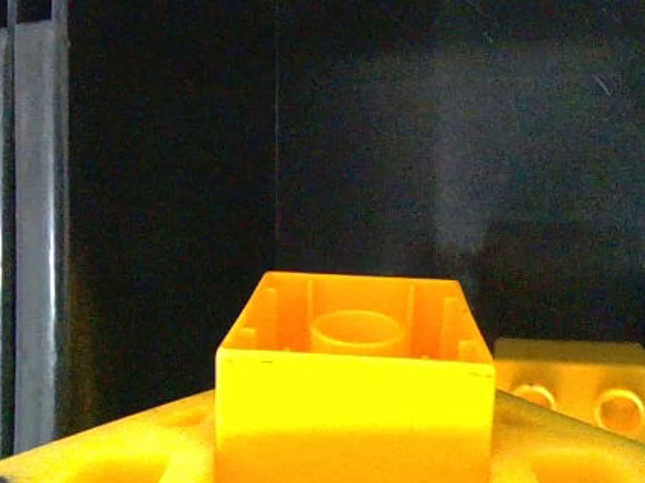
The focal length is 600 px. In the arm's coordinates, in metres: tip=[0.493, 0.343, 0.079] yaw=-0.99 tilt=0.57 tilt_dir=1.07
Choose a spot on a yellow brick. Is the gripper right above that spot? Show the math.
Yellow brick: pixel (352, 406)
Where the gripper would land: (349, 419)
Offset right in the picture ≈ 0.007 m
Offset up in the picture ≈ 0.009 m
Picture right, in the arm's axes = (cos(yaw), sin(yaw)) = (cos(-0.99), sin(-0.99)) = (0.549, -0.836)
Picture up, in the arm's axes = (-sin(yaw), cos(yaw)) = (0.836, 0.549)
Move = offset right × picture right + offset up × picture up = 0.007 × (0.549, -0.836) + 0.009 × (0.836, 0.549) = (0.011, -0.001) m
Goal = tip + move = (0.493, 0.343) + (0.011, -0.001) = (0.504, 0.342) m
Length of the move = √(0.011² + (-0.001)²) = 0.011 m
Lined up (within 0.02 m)? 0.011 < 0.02, so yes
